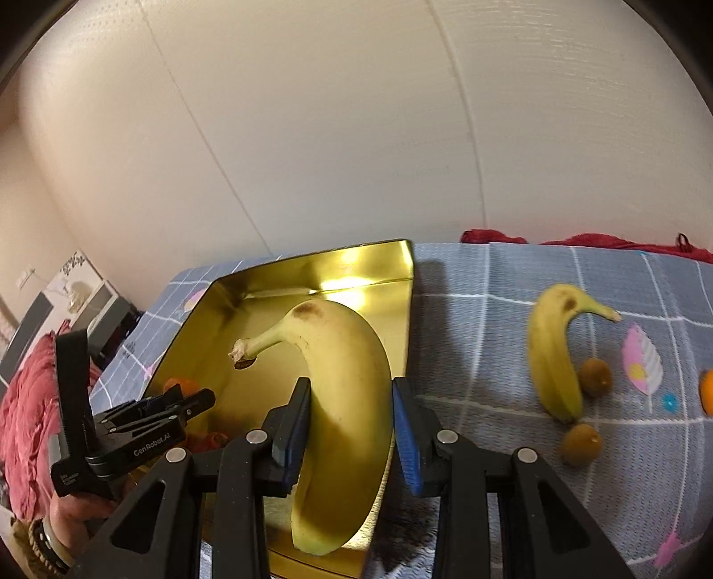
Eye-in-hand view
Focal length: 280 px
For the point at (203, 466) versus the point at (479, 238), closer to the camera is the point at (203, 466).
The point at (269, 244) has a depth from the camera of 19.4 inches.
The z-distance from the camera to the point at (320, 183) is 13.8 inches.
